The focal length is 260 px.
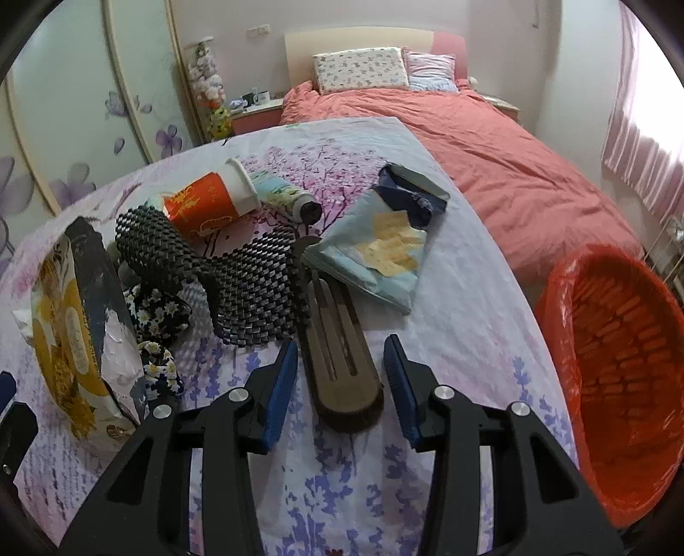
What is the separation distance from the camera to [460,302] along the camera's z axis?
0.449ft

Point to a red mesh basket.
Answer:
(620,377)

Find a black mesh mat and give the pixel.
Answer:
[240,287]

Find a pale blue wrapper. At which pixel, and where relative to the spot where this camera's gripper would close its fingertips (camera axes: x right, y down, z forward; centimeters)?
[381, 252], offset (1.9, -5.0, 0.7)

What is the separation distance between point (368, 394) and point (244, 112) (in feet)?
6.555

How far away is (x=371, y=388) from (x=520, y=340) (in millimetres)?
88

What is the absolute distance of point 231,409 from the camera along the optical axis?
6.6 centimetres

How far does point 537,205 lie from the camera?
58.6 centimetres

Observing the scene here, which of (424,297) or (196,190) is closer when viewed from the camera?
(424,297)

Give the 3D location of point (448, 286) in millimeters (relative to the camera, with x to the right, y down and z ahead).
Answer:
(62, 4, 145)

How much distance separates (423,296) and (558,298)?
10.9cm

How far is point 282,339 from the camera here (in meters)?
0.131

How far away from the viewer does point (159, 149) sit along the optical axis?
1.250 m

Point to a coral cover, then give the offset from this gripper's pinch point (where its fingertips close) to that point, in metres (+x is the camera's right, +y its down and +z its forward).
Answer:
(470, 141), offset (0.532, -0.606, 0.762)

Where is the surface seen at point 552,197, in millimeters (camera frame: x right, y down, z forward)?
(671, -260, 614)

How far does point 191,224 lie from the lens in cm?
15.9

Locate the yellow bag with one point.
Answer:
(73, 338)

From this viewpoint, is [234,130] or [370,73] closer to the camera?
[370,73]

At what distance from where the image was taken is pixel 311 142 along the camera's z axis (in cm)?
29.3

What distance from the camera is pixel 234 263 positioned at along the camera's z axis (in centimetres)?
16.5

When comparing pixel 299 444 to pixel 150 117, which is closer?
pixel 299 444

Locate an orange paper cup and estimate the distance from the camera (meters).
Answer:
(210, 205), 0.160 meters
